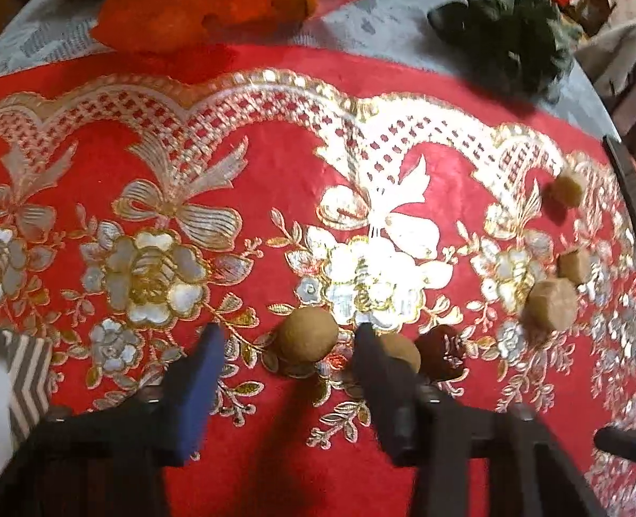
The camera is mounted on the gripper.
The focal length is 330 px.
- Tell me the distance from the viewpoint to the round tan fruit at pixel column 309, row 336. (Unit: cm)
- Somewhere near 12.6 centimeters.
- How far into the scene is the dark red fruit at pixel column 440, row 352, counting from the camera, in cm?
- Its depth is about 13.9 centimeters.
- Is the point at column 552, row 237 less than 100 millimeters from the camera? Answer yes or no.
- no
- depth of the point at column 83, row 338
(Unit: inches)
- Roughly 4.8 inches from the viewpoint.
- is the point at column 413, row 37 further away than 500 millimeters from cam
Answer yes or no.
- no
